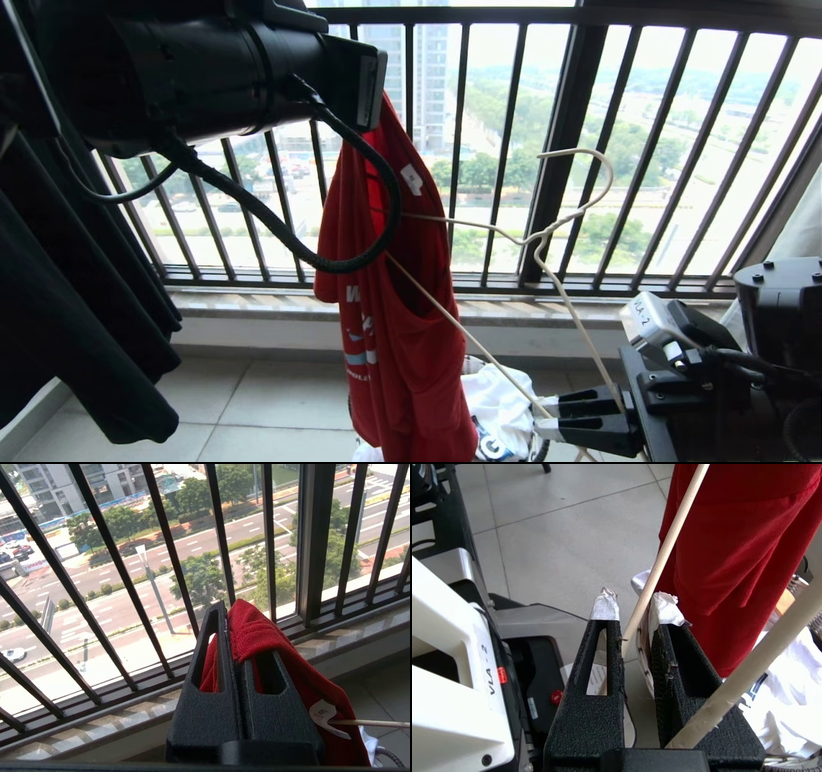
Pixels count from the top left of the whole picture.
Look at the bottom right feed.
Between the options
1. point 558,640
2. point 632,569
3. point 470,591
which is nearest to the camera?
point 470,591

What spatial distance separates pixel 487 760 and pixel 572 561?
2.565ft

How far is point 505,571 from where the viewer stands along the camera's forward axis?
103.3 centimetres

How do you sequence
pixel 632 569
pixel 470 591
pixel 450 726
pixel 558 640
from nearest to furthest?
1. pixel 450 726
2. pixel 470 591
3. pixel 558 640
4. pixel 632 569

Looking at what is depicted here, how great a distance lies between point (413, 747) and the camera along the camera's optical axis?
22.5 cm

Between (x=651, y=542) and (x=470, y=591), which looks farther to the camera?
(x=651, y=542)

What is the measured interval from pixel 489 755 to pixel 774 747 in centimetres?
39.3

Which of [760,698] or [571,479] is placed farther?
[571,479]

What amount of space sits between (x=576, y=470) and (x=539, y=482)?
0.153m

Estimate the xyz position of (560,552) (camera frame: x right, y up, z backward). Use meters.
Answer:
(-0.194, 0.228, -1.047)

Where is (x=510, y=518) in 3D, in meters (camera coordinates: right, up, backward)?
(-0.398, 0.373, -1.127)

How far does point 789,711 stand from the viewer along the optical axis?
464 millimetres

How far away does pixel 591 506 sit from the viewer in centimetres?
111.9

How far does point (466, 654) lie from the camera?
33.0 centimetres

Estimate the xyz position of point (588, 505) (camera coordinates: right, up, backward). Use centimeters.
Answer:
(-10.7, 41.9, -112.5)

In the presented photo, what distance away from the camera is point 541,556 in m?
1.046

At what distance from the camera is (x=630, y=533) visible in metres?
1.058

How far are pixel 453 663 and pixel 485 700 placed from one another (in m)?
0.087

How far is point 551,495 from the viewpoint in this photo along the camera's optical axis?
1156mm

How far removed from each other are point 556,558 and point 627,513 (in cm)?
30.7

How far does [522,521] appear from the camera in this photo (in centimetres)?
111.6

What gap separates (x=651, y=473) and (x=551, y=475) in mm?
395

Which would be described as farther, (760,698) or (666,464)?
(666,464)
